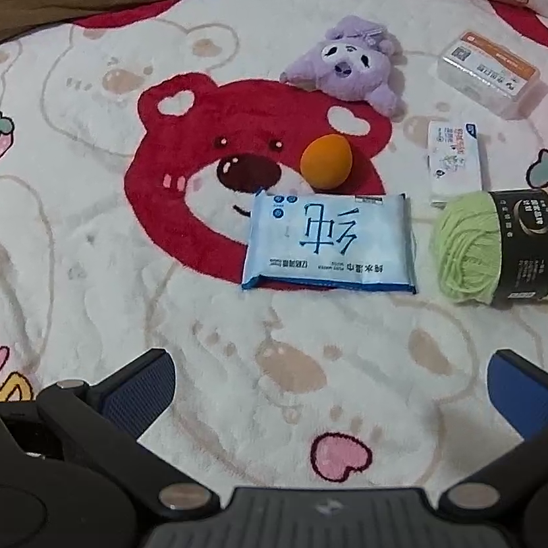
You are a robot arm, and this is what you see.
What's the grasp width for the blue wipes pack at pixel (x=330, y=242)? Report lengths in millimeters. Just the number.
73
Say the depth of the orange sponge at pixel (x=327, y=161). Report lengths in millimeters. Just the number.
382
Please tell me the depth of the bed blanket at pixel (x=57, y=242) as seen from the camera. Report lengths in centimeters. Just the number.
37.4
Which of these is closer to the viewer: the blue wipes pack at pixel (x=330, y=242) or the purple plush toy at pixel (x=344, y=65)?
blue wipes pack
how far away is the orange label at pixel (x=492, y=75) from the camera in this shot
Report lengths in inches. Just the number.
16.5
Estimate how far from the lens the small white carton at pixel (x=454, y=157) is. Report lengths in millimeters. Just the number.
394
